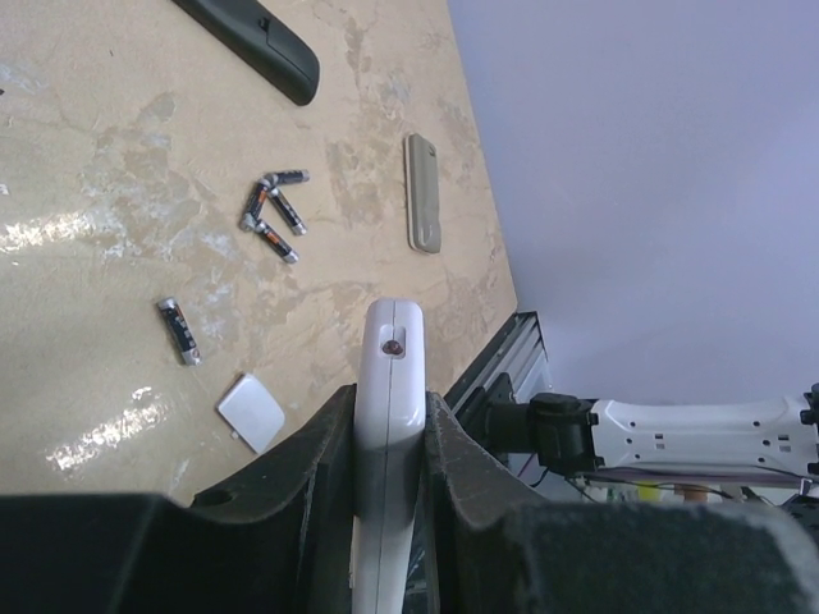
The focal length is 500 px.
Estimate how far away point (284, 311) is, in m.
0.378
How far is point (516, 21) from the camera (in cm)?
72.1
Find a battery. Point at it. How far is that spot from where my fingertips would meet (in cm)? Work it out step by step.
Where the fingertips would meet: at (390, 393), depth ≈ 14.8 cm
Battery: at (169, 307), depth ≈ 29.1 cm
Ahead = object depth − fingertip depth = 29.1 − 14.8 = 14.3 cm
Right of the fingertips ≈ -13.8 cm
Down from the fingertips ≈ -2.6 cm
Straight-line distance = √(ahead² + right² + down²) = √(14.3² + (-13.8)² + (-2.6)²) = 20.0 cm
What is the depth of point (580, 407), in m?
0.559
